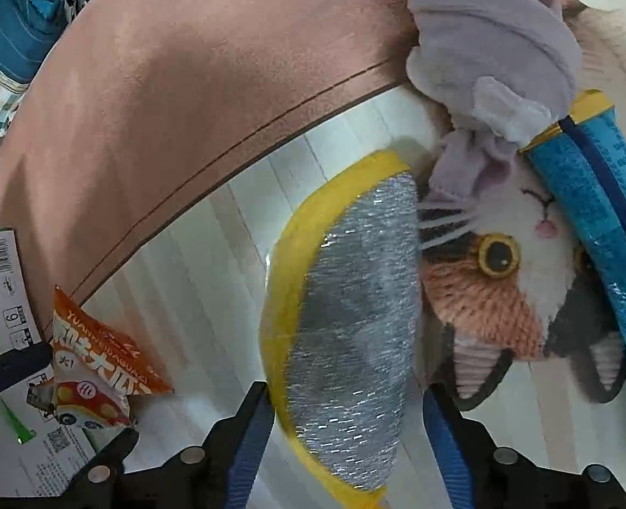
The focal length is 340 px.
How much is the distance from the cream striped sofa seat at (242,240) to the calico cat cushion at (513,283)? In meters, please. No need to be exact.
0.10 meters.
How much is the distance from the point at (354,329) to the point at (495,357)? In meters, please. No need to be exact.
0.05 meters.
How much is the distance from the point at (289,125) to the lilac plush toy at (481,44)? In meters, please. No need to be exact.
0.07 meters.
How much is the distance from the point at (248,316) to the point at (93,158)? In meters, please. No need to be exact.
0.13 meters.
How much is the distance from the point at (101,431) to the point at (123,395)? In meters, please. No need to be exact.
0.10 meters.
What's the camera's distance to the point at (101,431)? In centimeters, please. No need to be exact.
18 centimeters.
